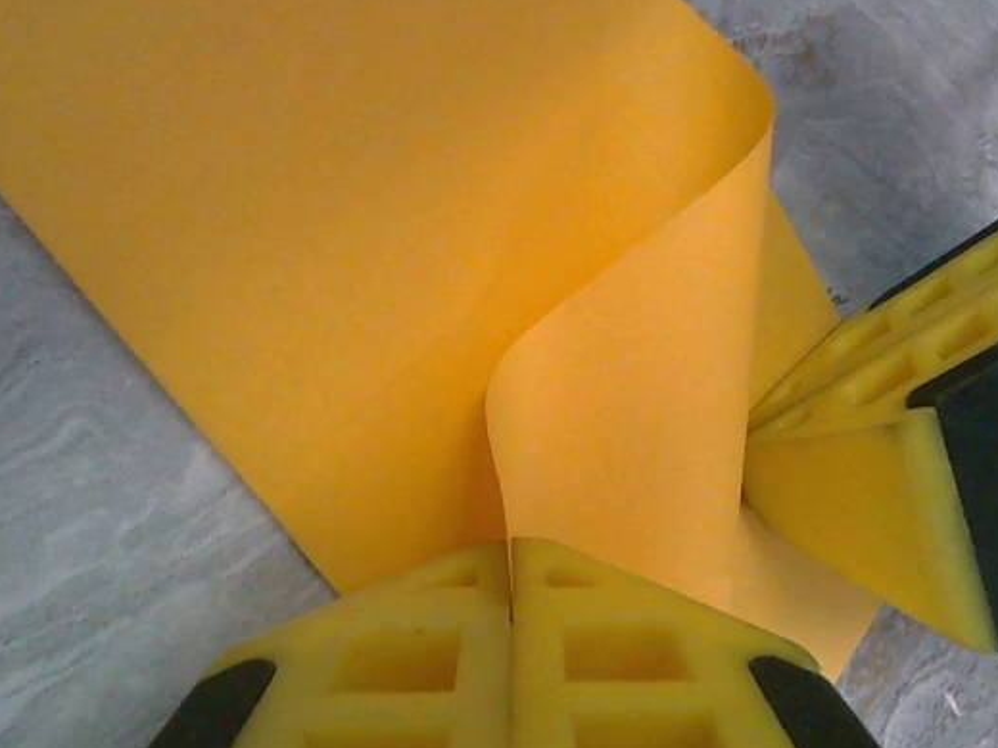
Using the camera on my hand, how far up or down is the sheet @ (298, 127) from where I point?
Options: down 5 cm | up 5 cm
up 5 cm
Is the sheet @ (298, 127) located at the right of the gripper, in this picture?
Options: Yes | No
No
